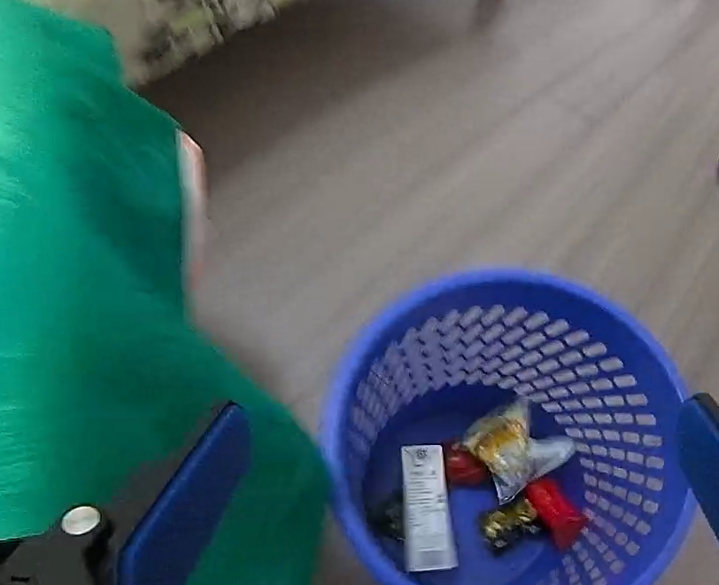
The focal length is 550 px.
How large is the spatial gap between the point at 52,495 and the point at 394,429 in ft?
1.428

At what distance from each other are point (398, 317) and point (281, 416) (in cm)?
13.7

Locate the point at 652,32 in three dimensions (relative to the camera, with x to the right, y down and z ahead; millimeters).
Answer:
(671, -619, 1038)

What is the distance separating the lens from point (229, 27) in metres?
0.628

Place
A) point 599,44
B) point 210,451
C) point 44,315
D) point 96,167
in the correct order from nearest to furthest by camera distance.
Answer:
point 210,451
point 44,315
point 96,167
point 599,44

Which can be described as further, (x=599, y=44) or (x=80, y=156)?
(x=599, y=44)

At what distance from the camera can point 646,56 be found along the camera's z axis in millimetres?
979

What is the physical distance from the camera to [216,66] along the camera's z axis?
2.896ft

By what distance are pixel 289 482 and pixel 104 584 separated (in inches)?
7.00

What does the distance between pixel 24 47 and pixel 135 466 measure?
0.183m

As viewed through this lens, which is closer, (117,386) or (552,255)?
(117,386)

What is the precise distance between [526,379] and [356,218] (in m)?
0.343

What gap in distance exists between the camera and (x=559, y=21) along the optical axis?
102.1 centimetres

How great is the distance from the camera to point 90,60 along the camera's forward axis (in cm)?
24.0

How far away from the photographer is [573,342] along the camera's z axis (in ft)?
1.330

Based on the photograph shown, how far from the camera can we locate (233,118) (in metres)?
0.817

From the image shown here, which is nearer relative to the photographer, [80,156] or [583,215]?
[80,156]

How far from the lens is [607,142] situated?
821 mm

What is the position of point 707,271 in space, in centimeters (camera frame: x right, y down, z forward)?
(51.3, -2.6, 68.8)

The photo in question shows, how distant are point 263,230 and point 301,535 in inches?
20.25

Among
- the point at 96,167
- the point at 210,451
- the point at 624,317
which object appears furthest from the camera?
the point at 624,317

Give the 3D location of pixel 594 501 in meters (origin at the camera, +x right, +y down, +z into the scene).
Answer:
(0.206, 0.195, 0.436)

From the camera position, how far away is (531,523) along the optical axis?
483 millimetres
